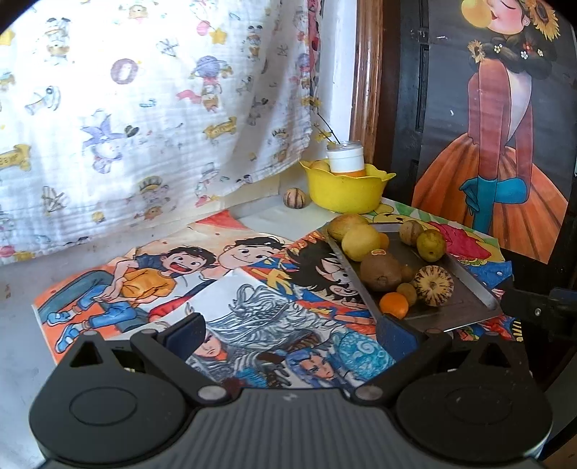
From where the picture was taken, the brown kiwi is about 12 inches away.
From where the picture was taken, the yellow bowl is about 21 inches away.
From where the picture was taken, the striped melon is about 11 inches away.
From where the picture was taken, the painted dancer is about 24 inches away.
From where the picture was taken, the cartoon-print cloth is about 10 inches away.
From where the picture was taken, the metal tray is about 13 inches away.
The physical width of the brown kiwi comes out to 2 inches.
